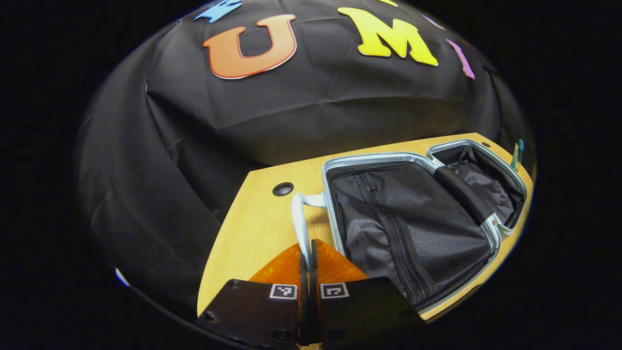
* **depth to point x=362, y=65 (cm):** 30.0
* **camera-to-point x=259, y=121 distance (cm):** 38.3
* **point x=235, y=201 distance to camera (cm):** 36.0
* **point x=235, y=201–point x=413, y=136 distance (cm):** 60.2
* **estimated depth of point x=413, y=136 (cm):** 43.1
